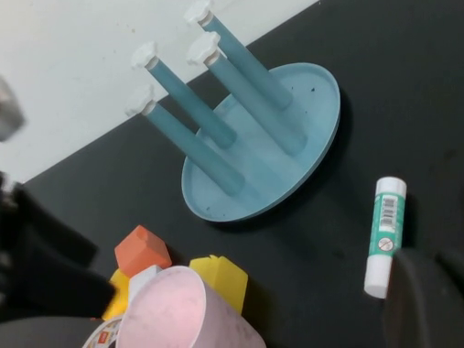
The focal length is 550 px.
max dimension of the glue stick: 8.0 cm
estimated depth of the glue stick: 35.9 cm
